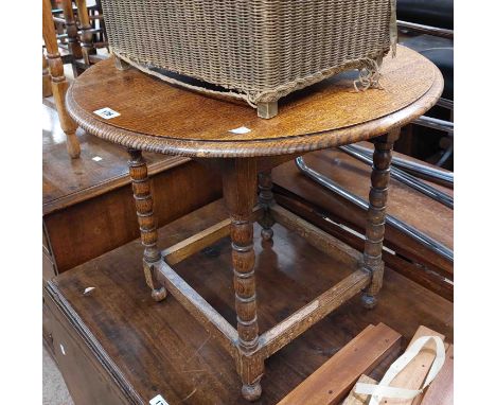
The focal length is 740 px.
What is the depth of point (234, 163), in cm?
128.6
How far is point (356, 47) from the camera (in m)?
1.334
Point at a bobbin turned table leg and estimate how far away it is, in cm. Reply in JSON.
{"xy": [376, 216], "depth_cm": 164.5}
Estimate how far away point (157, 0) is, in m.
1.321
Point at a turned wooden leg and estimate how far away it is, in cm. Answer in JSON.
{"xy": [244, 268], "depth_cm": 139.6}
